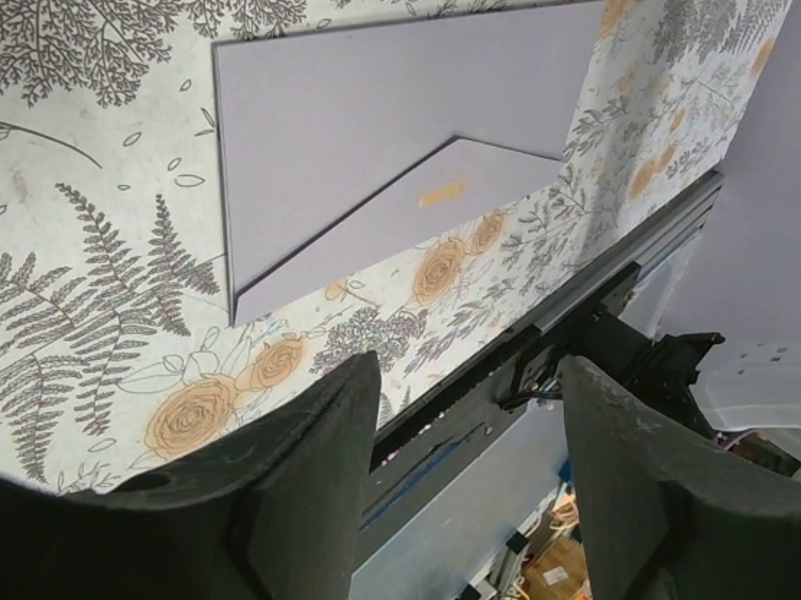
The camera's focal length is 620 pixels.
To center the gripper on the envelope @ 393,123, go left or right?

left

What's the forward offset of the envelope @ 393,123 from the fingertips along the tool axis? Round it.

around 13 cm

